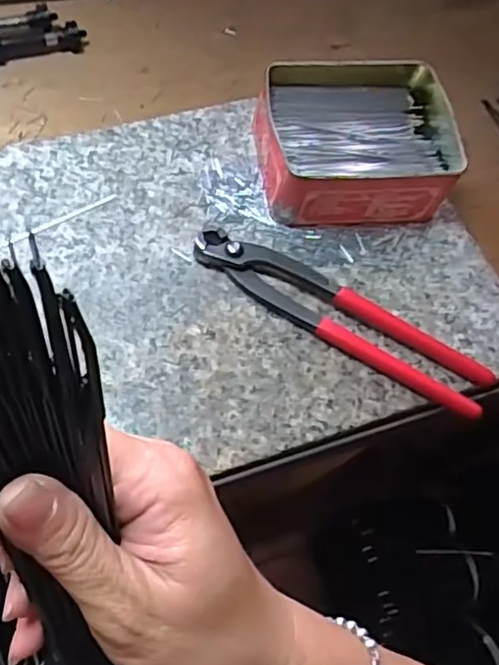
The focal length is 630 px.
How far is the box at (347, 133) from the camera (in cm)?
42.6
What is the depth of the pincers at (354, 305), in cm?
38.5
